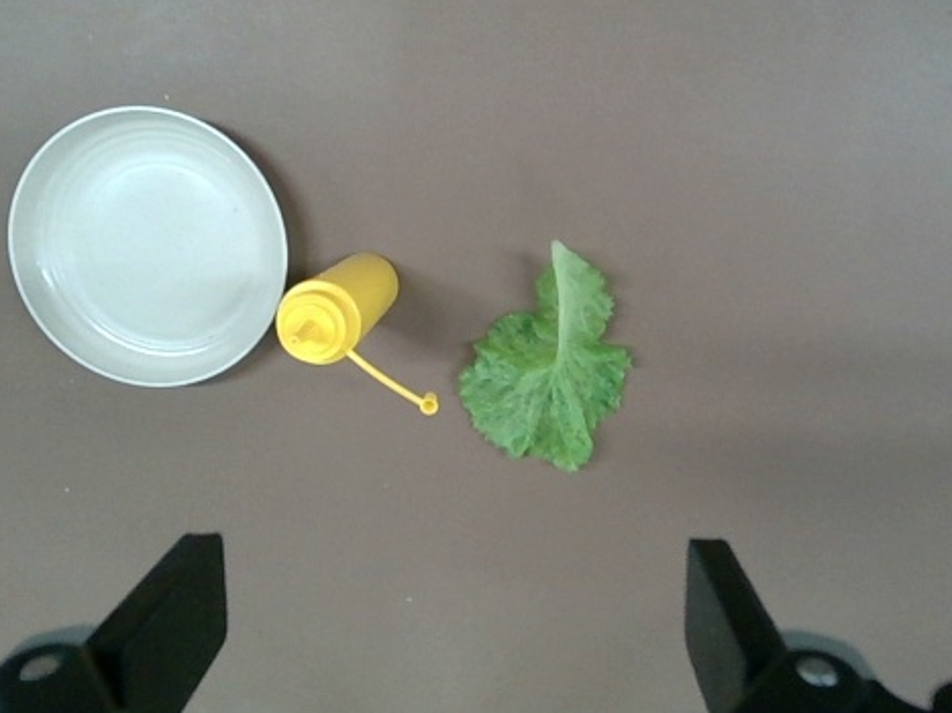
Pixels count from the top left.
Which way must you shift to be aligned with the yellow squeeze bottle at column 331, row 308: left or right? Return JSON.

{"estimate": "left"}

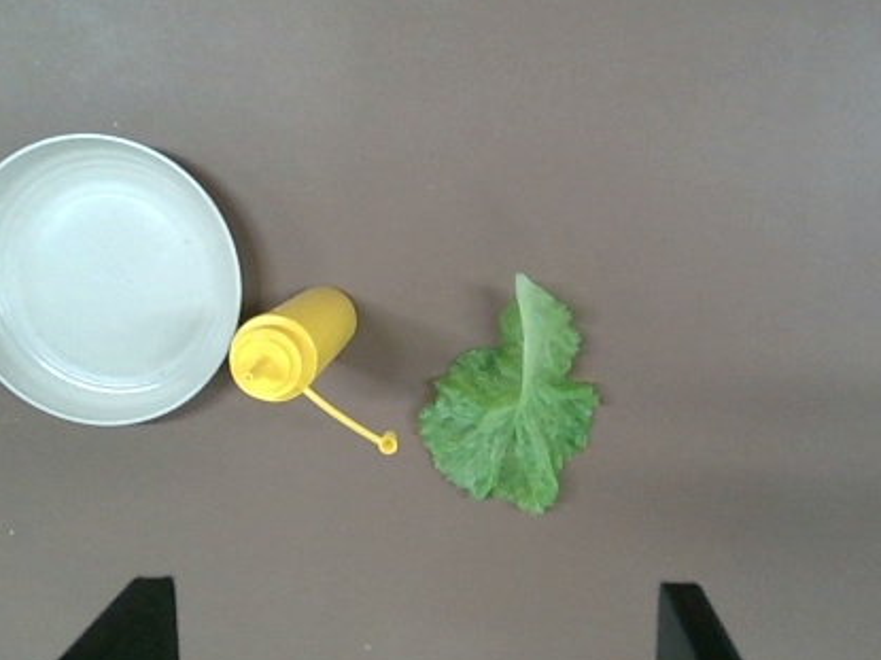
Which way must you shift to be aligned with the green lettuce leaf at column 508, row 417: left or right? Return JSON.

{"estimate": "right"}

